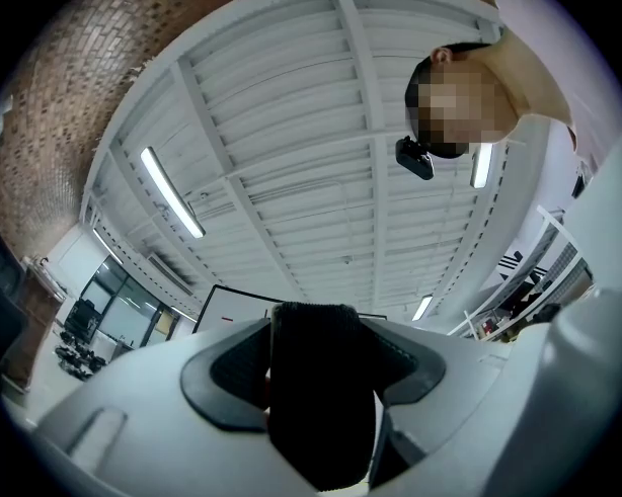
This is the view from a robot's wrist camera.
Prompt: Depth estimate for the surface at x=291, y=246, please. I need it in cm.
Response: 235.4 cm

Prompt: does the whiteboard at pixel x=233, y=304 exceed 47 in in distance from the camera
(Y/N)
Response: N

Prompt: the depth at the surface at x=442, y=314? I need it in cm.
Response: 384.3 cm

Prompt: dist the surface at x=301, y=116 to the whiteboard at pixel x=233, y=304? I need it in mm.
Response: 1666 mm

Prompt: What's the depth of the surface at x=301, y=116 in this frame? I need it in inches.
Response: 46.6 in

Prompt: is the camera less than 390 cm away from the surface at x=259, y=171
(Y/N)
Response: Y

